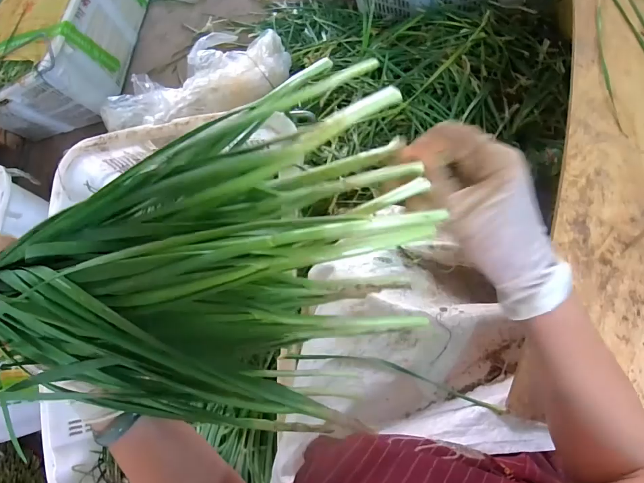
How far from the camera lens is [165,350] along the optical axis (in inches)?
7.48

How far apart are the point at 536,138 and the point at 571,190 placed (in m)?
0.344

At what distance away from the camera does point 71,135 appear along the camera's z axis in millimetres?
1081

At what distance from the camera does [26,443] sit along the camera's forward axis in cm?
90.7

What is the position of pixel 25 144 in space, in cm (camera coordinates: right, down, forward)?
(-104.6, -37.5, 116.2)

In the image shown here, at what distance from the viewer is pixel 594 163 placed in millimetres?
363

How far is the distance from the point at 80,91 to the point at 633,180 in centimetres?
116.9

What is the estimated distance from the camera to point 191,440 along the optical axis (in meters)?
0.278

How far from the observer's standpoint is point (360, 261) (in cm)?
44.1

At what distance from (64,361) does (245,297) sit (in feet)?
0.372

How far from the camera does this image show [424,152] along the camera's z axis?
8.62 inches

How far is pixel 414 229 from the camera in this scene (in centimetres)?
19.6

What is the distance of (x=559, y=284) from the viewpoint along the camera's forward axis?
0.216 metres

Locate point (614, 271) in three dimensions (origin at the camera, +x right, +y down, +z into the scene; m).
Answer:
(0.288, 0.022, 0.335)

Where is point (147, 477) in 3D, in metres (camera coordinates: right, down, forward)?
(-0.138, 0.177, 0.261)
